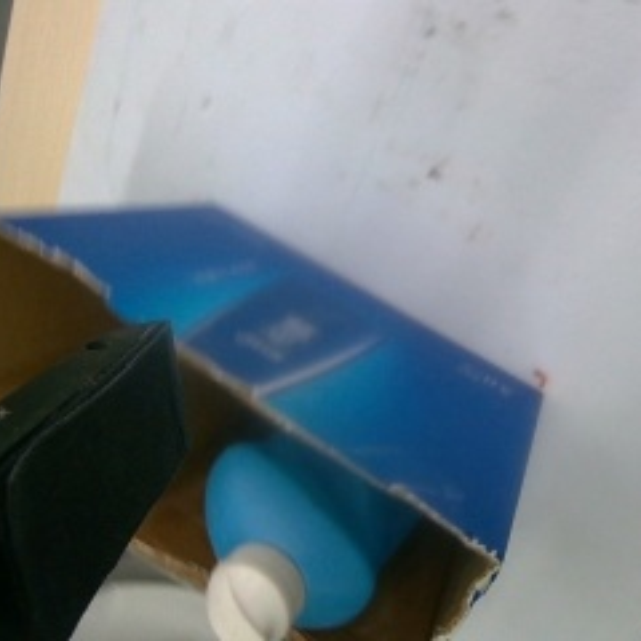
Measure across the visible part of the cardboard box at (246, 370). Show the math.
Actual span: about 17.5 cm
Edges: (143, 552), (308, 262)
Span in pixels = sqrt((308 - 143)^2 + (552 - 262)^2) = 334 px
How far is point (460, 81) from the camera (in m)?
0.317
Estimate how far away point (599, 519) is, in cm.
35.6
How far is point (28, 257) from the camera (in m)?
0.269
